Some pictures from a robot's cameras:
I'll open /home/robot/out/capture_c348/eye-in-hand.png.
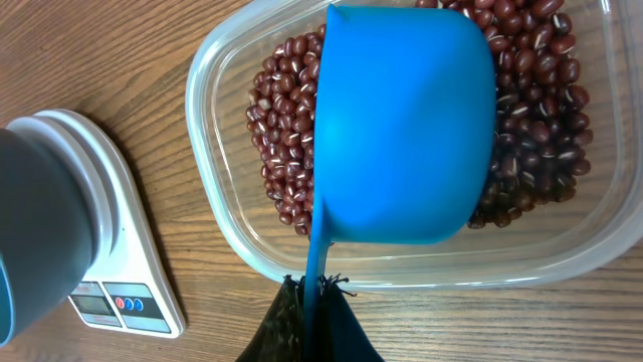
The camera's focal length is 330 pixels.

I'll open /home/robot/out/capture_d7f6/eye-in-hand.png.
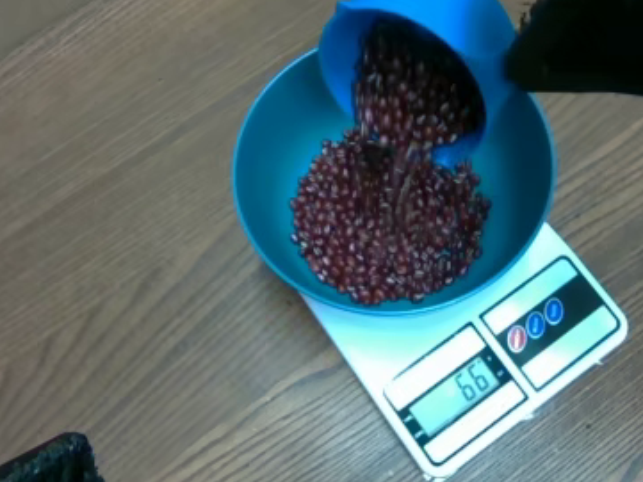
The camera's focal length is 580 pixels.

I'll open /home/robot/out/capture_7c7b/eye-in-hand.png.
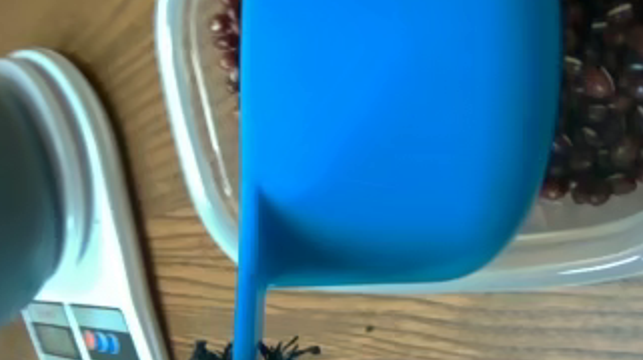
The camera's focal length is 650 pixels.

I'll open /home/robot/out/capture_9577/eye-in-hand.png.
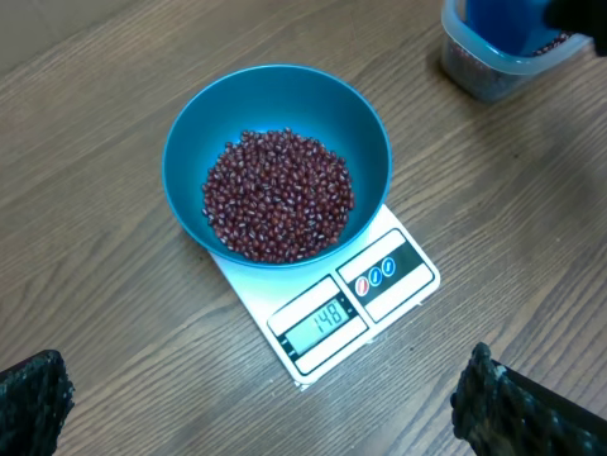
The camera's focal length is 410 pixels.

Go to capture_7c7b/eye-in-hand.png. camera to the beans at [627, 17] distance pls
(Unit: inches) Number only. 5.9
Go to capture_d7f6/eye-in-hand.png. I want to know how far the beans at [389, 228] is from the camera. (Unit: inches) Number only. 13.1
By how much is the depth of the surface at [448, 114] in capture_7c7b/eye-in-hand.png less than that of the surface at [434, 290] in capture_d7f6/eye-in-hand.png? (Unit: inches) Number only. 9.1
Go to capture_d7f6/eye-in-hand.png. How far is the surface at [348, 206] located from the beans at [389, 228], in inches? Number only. 1.1
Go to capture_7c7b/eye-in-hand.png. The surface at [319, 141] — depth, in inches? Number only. 3.5
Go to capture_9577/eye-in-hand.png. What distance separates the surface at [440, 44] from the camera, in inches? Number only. 18.6
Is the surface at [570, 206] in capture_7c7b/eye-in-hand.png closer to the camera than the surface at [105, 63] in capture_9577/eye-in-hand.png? Yes.
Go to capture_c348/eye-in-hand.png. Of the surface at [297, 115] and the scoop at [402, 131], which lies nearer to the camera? scoop at [402, 131]
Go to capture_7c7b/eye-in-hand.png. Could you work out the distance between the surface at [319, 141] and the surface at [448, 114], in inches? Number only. 0.7
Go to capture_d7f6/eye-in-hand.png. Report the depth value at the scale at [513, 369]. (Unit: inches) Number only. 12.9
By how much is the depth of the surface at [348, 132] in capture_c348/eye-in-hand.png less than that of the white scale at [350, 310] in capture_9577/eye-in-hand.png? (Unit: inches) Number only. 10.1
